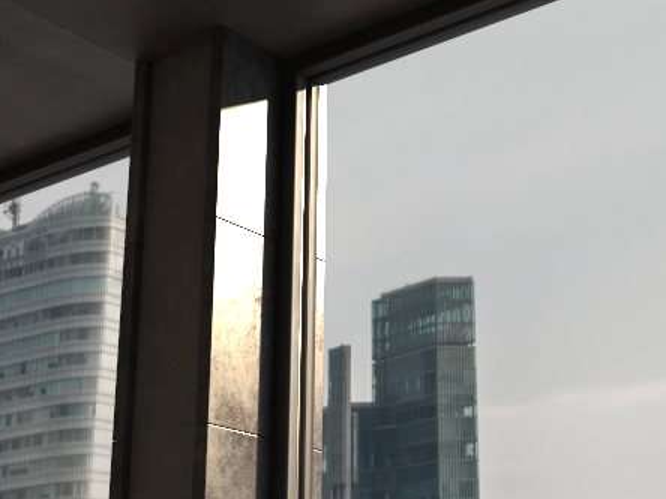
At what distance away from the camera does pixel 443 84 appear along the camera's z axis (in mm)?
3756

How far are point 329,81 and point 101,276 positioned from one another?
42.4 inches

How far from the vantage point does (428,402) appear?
348 centimetres

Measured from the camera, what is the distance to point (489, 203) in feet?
11.6

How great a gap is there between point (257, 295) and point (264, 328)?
0.32 feet

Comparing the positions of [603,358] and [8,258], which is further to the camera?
[8,258]

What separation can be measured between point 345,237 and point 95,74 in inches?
41.2

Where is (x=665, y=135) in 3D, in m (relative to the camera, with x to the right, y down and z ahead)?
(0.82, -0.28, 3.24)

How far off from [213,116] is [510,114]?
89 centimetres

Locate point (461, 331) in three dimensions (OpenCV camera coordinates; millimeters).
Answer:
(338, 218, 3473)

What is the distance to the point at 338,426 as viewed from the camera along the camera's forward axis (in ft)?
12.0

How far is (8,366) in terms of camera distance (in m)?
4.71

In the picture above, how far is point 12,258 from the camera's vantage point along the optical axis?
16.0ft

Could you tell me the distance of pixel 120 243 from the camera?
14.7 feet

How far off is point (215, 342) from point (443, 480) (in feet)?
2.45

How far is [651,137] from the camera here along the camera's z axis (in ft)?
10.7

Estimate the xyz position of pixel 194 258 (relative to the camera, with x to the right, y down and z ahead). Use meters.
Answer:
(-0.40, 0.03, 3.83)

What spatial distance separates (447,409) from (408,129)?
0.84m

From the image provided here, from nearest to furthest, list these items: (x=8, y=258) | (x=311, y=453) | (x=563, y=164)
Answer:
(x=563, y=164)
(x=311, y=453)
(x=8, y=258)

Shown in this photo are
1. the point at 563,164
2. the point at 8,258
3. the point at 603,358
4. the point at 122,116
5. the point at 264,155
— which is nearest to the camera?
the point at 603,358

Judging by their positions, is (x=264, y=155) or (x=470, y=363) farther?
(x=264, y=155)

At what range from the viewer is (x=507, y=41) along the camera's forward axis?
3.65 metres

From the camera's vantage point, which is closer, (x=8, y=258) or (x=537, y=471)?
(x=537, y=471)
